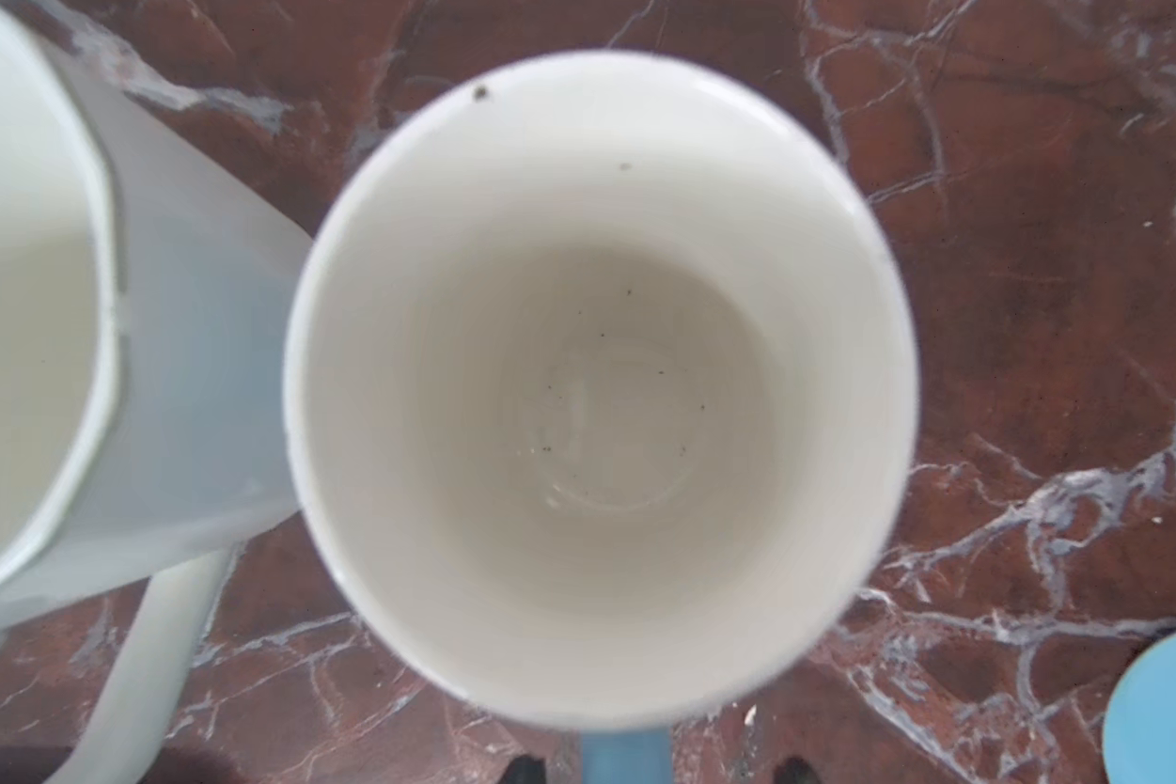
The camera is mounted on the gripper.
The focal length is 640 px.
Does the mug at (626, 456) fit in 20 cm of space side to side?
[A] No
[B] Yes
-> B
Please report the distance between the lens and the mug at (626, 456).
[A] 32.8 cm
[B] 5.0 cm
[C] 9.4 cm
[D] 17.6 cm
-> D
